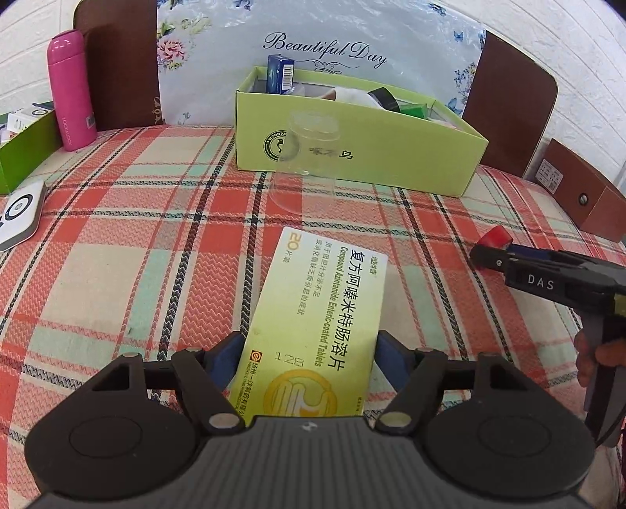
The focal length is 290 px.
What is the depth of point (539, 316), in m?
0.226
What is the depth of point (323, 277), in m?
0.144
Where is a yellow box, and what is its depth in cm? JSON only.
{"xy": [313, 333], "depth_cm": 13.1}
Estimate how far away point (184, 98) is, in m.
0.358
